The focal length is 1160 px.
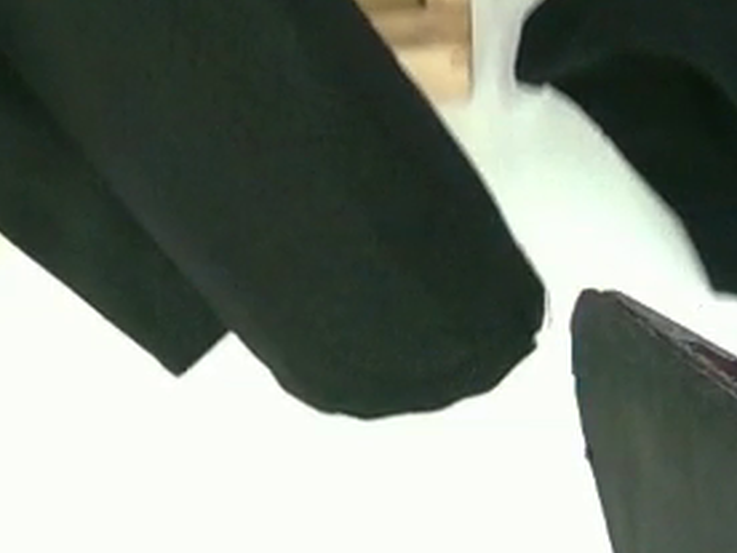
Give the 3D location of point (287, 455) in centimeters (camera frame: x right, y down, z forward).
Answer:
(-3.1, 6.5, 43.0)

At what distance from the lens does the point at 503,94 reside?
1.506 ft

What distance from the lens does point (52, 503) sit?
1.417 ft

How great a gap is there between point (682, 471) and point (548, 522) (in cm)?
30.8

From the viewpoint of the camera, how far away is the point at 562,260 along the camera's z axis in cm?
44.0

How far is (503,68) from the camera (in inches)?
18.18

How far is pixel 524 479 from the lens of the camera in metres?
0.421

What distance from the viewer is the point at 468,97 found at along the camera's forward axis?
459mm

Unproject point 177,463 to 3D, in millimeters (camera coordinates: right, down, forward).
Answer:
(-72, 69, 432)

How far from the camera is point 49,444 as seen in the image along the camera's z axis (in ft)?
1.437

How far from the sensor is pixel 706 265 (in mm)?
430

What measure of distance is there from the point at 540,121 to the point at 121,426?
0.654ft

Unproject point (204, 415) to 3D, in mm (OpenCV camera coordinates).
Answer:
(-63, 52, 436)

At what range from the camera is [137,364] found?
443 millimetres
